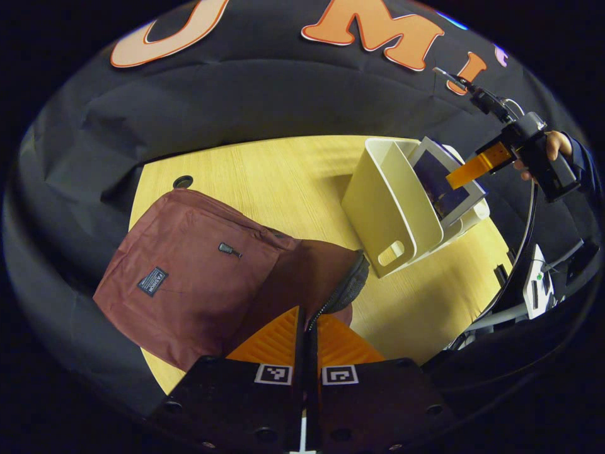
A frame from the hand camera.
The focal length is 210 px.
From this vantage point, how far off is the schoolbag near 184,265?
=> Around 27.1 cm.
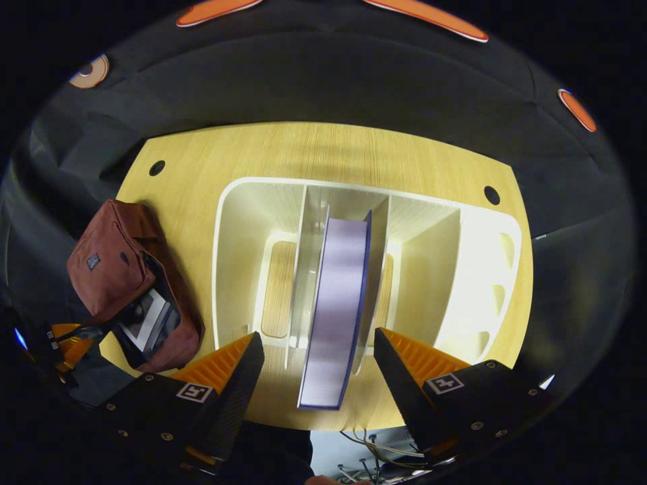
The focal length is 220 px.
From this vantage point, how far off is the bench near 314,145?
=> Around 44.0 cm.
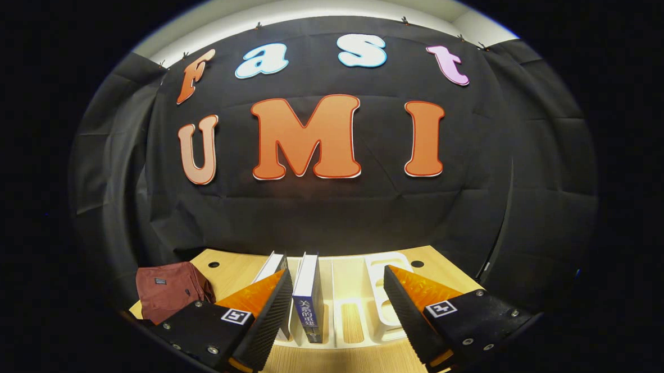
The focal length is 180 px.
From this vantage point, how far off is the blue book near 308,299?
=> Around 20.6 cm.
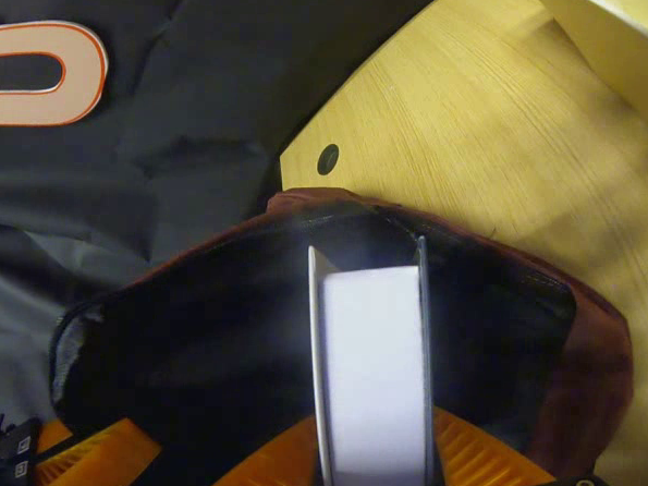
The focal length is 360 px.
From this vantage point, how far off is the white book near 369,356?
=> Around 10.8 cm.
